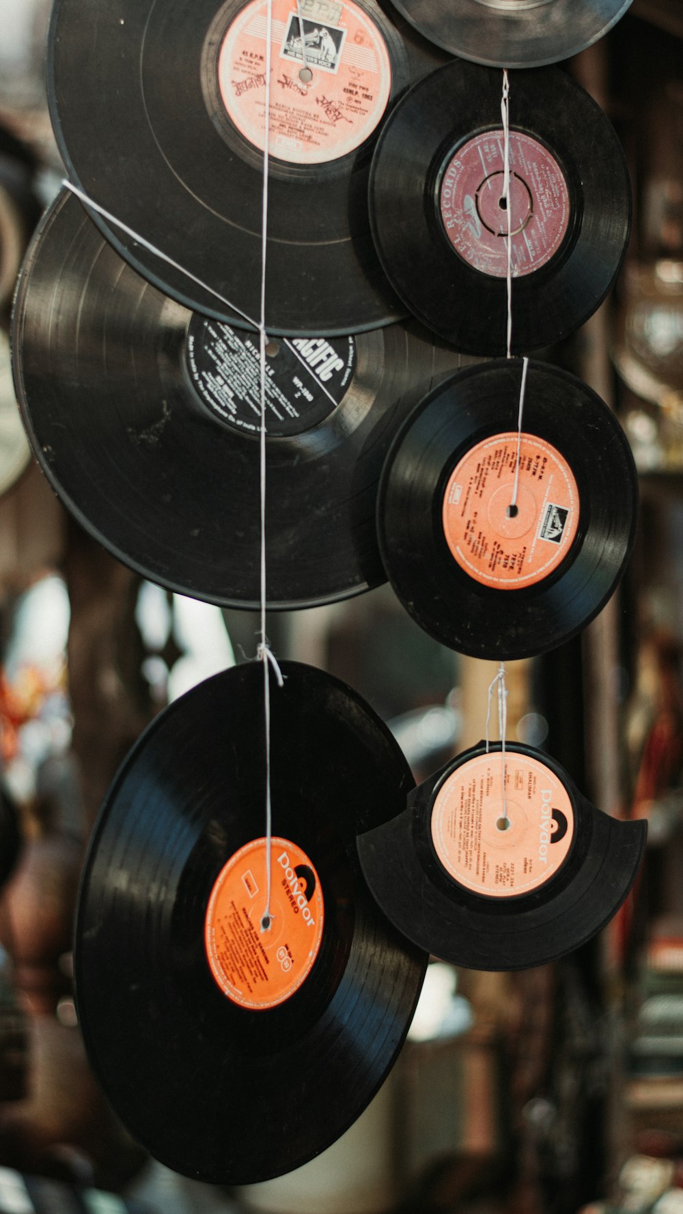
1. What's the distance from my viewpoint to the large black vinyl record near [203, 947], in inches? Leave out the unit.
36.8
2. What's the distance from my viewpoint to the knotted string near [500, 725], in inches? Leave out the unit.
38.6
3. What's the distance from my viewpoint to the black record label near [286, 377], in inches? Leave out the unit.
38.9
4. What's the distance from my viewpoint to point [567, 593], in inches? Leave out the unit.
38.5
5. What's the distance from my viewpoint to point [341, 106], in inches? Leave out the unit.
38.0
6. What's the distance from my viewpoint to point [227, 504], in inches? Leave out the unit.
38.3
